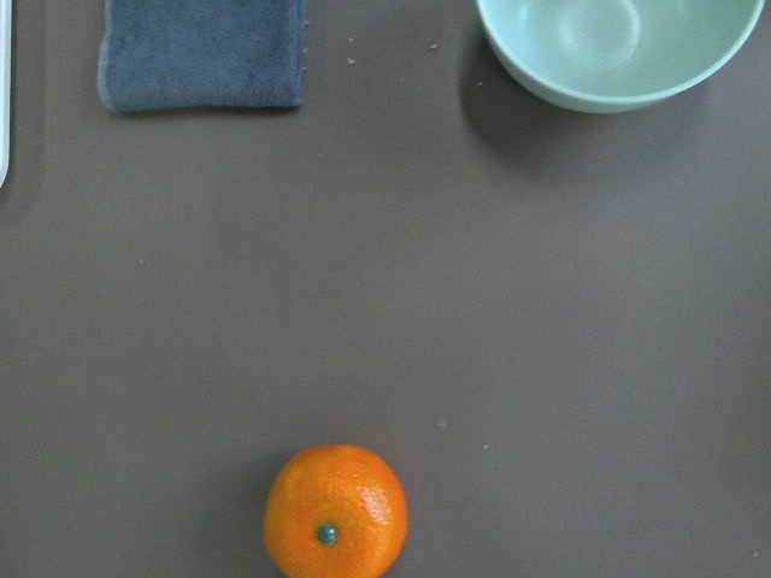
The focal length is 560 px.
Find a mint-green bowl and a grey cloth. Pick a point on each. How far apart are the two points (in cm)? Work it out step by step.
Mint-green bowl: at (614, 54), depth: about 30.3 cm
Grey cloth: at (199, 54), depth: about 33.3 cm
Offset across the image: about 23.7 cm
Depth offset = 33.3 - 30.3 = 3.0 cm
Distance = sqrt(offset across the image^2 + depth offset^2) = sqrt(23.7^2 + 3.0^2) = 23.9 cm
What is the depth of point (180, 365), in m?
0.331
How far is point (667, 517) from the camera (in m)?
0.294
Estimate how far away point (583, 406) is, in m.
0.303
